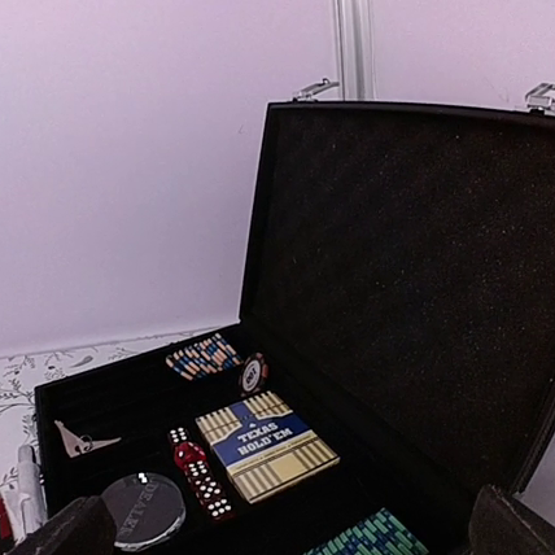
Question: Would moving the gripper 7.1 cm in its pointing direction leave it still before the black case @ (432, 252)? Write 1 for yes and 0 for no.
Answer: 1

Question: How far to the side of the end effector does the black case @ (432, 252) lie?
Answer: 81 mm to the right.

